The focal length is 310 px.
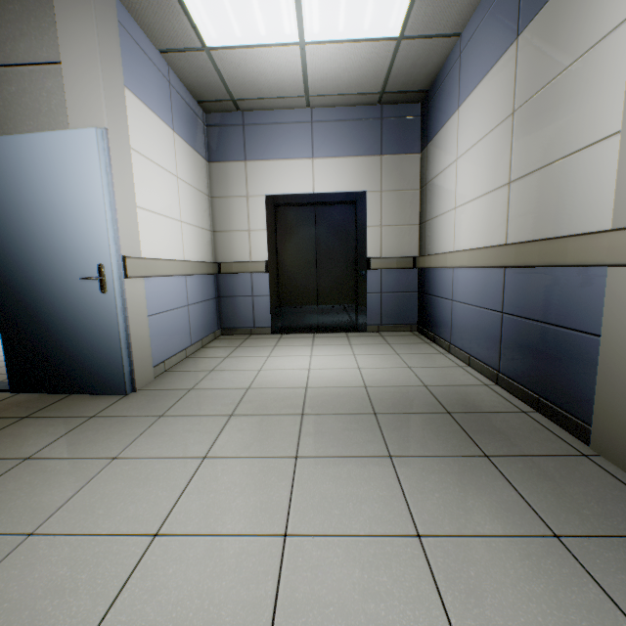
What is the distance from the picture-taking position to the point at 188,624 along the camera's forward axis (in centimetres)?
90

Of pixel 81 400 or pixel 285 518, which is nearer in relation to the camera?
pixel 285 518

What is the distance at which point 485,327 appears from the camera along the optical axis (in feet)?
9.18

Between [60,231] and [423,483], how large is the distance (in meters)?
2.98

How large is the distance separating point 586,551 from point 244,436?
160 cm

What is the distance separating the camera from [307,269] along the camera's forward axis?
492 centimetres

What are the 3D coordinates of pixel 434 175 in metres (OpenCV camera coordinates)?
(1.54, -1.74, 3.97)

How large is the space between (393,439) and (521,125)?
7.69ft

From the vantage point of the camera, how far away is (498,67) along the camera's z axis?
2.51 metres

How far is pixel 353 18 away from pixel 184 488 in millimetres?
3953

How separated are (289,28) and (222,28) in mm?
633

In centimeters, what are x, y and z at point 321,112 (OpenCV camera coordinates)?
(12, -288, 450)

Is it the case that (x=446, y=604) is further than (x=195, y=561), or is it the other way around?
(x=195, y=561)

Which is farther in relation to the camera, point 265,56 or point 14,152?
point 265,56

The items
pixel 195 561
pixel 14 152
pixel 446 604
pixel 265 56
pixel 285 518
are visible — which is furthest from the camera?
pixel 265 56

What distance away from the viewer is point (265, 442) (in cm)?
183

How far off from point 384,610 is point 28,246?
10.5ft

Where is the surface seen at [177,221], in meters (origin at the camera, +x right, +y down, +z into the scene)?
(-1.56, -1.05, 3.61)

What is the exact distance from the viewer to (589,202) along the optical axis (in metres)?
1.68

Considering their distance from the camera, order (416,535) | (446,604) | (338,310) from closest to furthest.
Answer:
(446,604), (416,535), (338,310)

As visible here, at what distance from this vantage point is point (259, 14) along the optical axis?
2.82 metres

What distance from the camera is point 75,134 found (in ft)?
7.46

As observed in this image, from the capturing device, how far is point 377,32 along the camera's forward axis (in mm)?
3088
